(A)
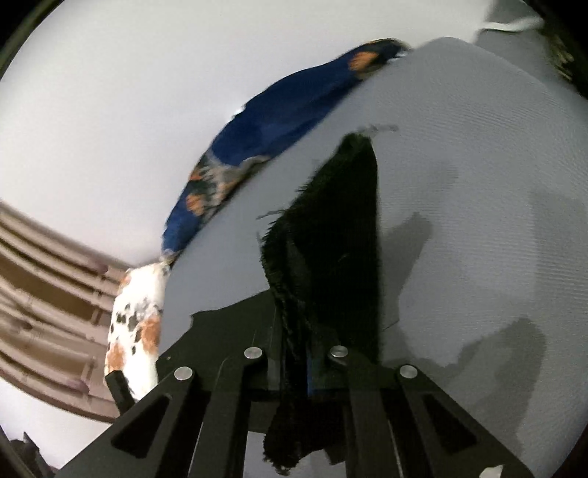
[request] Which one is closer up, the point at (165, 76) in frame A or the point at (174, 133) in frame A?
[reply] point at (165, 76) in frame A
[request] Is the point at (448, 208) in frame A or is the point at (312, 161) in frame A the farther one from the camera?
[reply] point at (312, 161) in frame A
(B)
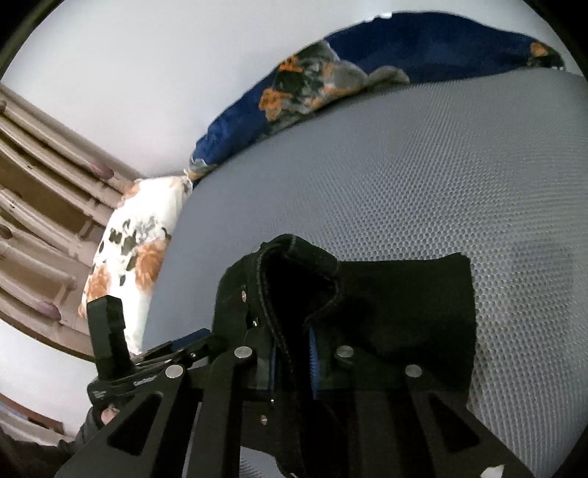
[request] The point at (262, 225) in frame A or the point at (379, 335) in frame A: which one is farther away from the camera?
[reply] point at (262, 225) in frame A
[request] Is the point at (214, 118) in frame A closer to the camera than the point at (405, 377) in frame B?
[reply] no
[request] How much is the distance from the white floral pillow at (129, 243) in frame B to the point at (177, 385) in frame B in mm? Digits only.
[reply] 767
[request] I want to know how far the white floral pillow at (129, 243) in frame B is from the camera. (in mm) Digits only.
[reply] 627
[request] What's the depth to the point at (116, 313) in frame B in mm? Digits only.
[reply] 209
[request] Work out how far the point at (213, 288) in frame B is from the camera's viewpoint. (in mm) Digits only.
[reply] 368
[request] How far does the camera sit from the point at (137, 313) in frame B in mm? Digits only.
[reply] 550
